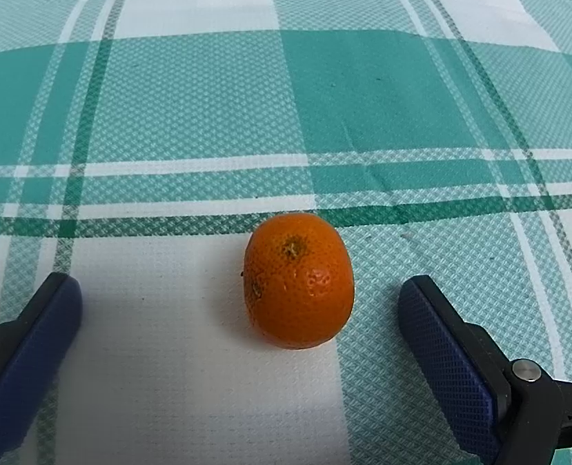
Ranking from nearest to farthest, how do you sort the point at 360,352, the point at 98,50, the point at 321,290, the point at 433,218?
1. the point at 321,290
2. the point at 360,352
3. the point at 433,218
4. the point at 98,50

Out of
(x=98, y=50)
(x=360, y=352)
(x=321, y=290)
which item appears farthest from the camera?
(x=98, y=50)

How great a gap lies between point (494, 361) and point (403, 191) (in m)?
0.07

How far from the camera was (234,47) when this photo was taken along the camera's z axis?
16.8cm

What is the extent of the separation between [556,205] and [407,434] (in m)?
0.10

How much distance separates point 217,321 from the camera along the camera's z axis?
114mm

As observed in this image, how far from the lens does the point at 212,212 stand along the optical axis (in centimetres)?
13.0

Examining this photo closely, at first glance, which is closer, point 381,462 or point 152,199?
point 381,462

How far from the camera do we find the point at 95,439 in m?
0.09

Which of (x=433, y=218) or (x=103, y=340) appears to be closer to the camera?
(x=103, y=340)

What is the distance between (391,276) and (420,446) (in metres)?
0.05

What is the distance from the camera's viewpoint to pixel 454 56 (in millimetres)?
180

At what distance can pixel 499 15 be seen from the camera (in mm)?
208

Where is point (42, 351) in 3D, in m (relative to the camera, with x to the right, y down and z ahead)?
(-0.054, 0.029, 0.084)

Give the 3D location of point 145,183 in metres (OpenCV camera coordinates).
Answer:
(-0.045, -0.015, 0.132)

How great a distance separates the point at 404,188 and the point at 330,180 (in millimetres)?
26

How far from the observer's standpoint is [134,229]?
0.408ft

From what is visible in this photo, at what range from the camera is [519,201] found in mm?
142

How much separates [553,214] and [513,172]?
0.94 inches

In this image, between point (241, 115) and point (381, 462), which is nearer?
point (381, 462)

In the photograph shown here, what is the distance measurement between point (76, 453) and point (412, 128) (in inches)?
6.05

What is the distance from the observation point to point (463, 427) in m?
0.08

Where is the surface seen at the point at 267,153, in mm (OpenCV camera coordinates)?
(-6, -27, 142)
